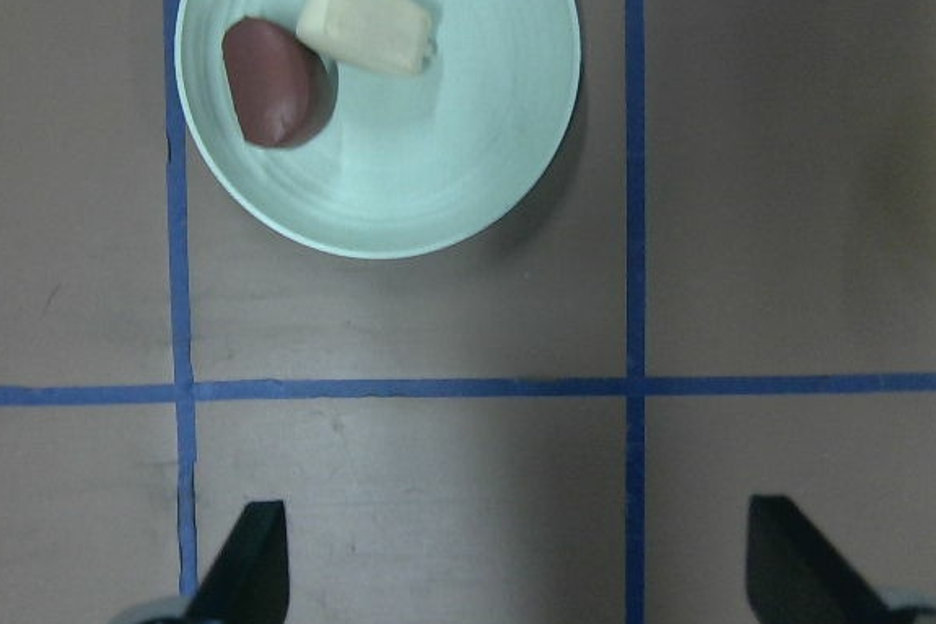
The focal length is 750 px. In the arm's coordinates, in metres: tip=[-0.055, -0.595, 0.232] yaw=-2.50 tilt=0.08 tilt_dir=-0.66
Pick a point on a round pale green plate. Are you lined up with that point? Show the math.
Round pale green plate: at (466, 160)
Spot straight below the gripper: (487, 340)
Offset right in the image ≈ -0.010 m
Offset up in the image ≈ 0.096 m
Image right, in the arm's axes = (cos(yaw), sin(yaw)) = (cos(-2.50), sin(-2.50)) = (-0.801, -0.598)
Image up, in the arm's axes = (-sin(yaw), cos(yaw)) = (0.598, -0.801)
Move = offset right · image right + offset up · image up = -0.010 · (-0.801, -0.598) + 0.096 · (0.598, -0.801) = (0.065, -0.071) m
New position = tip + move = (-0.055, -0.595) + (0.065, -0.071) = (0.010, -0.666) m
Distance to move = √(0.065² + (-0.071)²) = 0.096 m
Lined up (within 0.02 m)? 0.096 ≥ 0.02, so no
